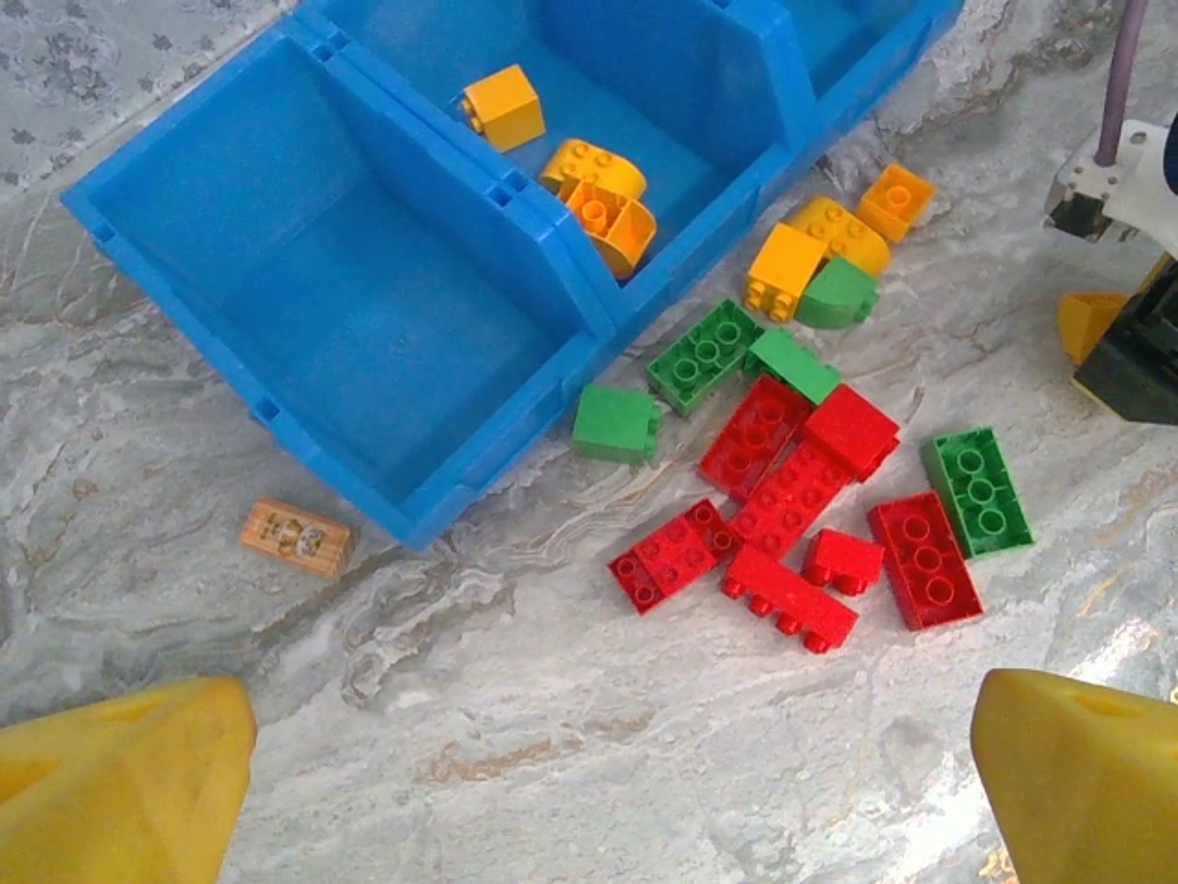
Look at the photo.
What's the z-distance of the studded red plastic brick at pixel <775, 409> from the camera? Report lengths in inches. 15.3 inches
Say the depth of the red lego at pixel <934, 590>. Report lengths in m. 0.360 metres
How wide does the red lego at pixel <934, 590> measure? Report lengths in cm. 3.7 centimetres
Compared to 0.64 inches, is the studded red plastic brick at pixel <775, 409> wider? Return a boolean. true
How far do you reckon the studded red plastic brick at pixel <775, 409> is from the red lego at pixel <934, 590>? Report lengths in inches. 4.7 inches
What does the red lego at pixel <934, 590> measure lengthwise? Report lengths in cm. 6.3 centimetres
